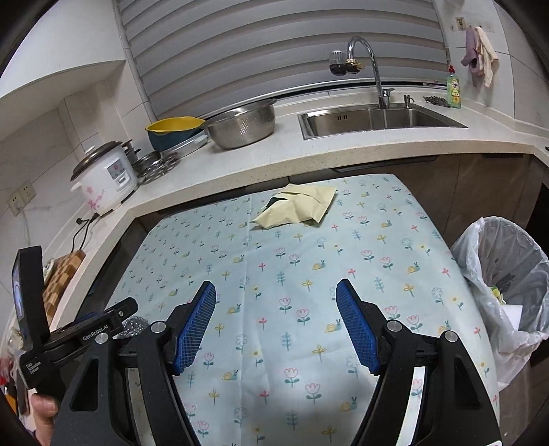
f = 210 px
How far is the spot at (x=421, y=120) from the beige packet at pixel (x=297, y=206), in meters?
Close to 0.771 meters.
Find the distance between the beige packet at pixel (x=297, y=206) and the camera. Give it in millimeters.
It's roughly 381 millimeters from the lens.
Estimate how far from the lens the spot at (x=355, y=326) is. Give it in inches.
I'd estimate 3.4 inches.
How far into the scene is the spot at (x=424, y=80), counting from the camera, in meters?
The spot at (x=424, y=80) sits about 0.705 meters away.
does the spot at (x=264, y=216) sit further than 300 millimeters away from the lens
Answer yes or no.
Yes.
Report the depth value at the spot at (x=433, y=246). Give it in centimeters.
25.2 centimeters or so.
